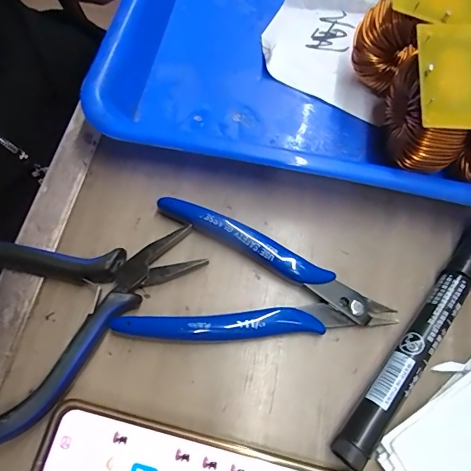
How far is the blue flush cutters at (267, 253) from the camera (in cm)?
17.9
